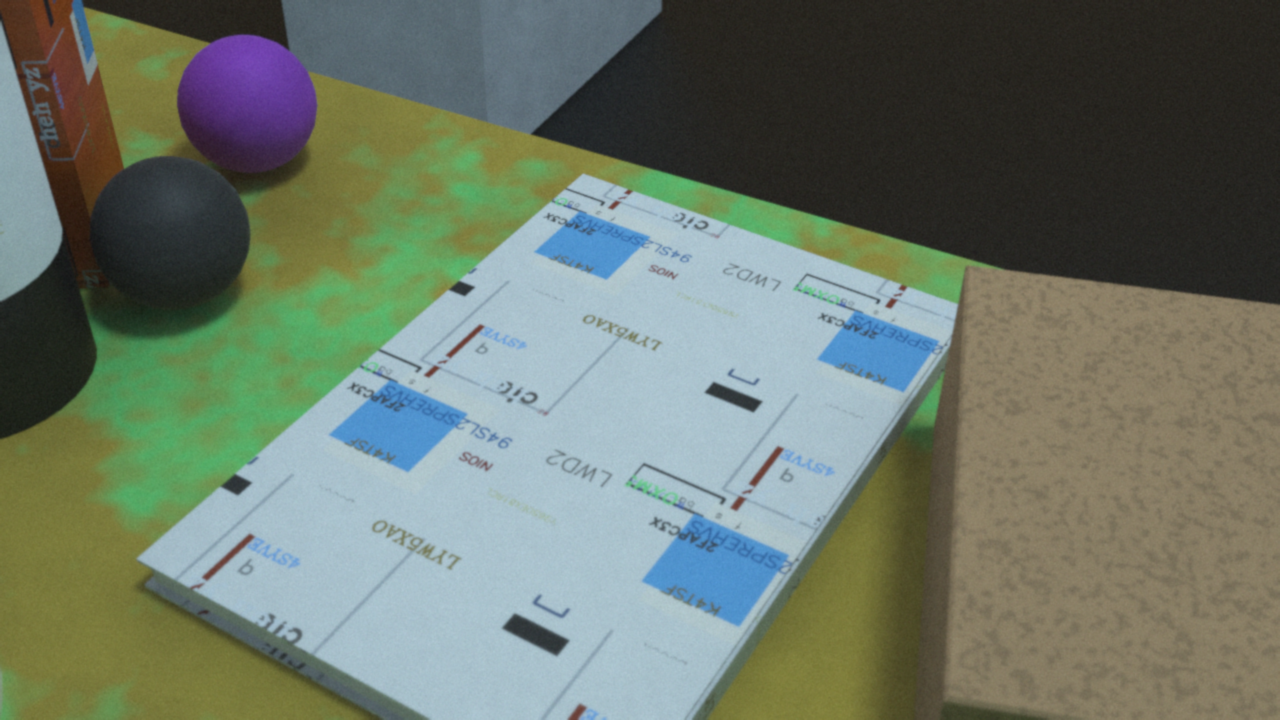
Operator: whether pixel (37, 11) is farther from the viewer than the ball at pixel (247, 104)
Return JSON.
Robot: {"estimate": false}
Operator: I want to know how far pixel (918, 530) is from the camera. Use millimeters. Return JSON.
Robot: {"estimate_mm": 354}
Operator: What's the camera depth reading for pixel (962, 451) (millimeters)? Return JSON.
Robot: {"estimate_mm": 299}
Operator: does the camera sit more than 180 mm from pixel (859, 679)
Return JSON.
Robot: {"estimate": true}
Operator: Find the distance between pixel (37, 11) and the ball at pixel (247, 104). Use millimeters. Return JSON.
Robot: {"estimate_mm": 80}
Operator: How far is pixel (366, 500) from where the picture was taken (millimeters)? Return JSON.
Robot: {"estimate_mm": 346}
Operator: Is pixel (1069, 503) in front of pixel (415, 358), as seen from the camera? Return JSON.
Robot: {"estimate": true}
